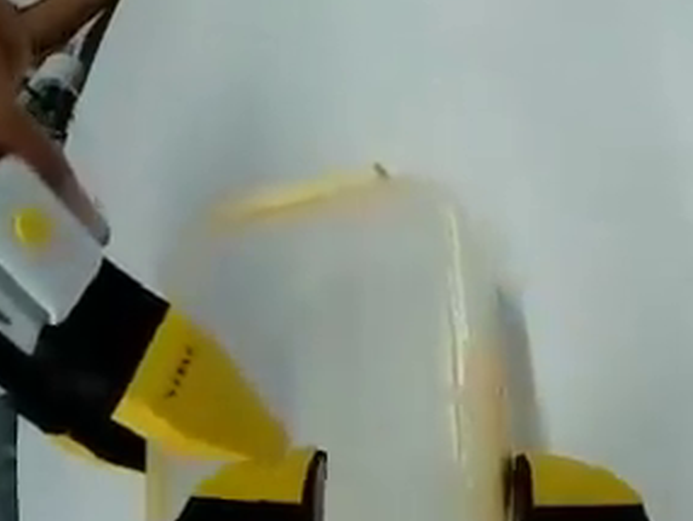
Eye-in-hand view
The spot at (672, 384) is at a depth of 16 cm.
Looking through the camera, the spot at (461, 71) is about 24 cm away.
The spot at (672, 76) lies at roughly 19 cm from the camera.
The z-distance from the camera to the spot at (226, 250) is 26 cm.
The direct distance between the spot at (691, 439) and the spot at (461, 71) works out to 20 cm.
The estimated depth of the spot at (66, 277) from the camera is 9 cm.
